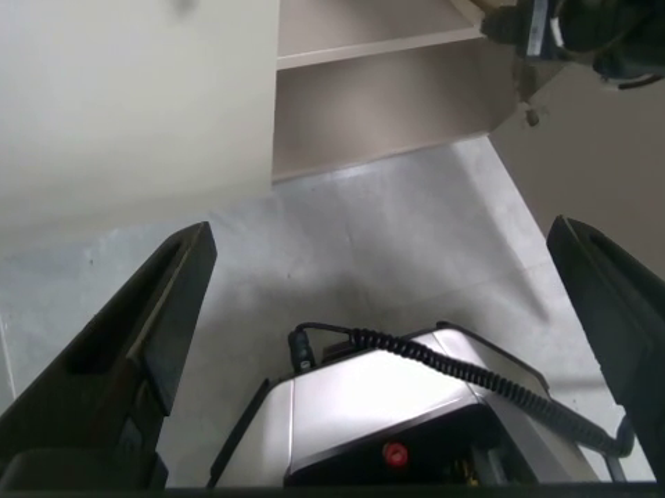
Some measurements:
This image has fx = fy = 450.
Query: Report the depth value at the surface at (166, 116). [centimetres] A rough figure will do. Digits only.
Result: 38
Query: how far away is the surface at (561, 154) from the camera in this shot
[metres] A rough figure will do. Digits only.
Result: 0.58
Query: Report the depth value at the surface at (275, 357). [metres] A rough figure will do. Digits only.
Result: 0.72
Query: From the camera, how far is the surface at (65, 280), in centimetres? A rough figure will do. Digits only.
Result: 68
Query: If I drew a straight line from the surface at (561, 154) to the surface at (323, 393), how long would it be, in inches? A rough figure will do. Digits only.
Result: 17
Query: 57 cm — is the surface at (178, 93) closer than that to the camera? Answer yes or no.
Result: Yes
